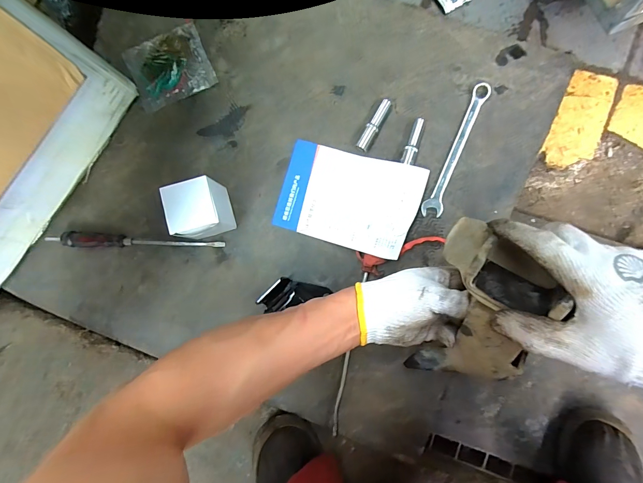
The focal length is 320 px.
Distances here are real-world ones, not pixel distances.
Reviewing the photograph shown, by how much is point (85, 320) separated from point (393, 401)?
498 mm

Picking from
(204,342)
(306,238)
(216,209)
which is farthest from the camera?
(306,238)

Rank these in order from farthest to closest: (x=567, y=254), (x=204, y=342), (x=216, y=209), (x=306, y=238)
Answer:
1. (x=306, y=238)
2. (x=216, y=209)
3. (x=204, y=342)
4. (x=567, y=254)

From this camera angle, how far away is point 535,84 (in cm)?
45.1

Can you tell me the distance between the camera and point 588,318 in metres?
0.236

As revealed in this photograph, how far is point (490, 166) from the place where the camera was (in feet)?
1.521

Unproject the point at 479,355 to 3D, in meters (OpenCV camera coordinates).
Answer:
(0.159, 0.115, 0.318)

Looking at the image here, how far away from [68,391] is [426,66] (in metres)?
0.770

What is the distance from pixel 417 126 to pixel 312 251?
24.0cm

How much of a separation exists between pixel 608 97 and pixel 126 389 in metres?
0.703

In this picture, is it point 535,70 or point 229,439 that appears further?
point 229,439

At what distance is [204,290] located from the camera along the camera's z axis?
1.617ft

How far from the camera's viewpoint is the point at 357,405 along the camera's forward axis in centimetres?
47.4

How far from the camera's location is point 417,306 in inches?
12.38

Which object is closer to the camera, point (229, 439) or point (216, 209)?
point (216, 209)

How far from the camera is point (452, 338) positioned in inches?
13.09

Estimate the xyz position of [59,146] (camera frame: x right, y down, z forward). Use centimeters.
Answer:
(-34.7, -12.6, 41.9)

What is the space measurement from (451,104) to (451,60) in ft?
0.209

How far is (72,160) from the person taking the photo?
1.530 ft

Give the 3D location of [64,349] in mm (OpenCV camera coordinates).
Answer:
(-433, 182, 531)

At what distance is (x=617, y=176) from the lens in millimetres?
484

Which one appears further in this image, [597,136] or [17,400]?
[17,400]

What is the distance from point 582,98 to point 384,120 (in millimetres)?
292
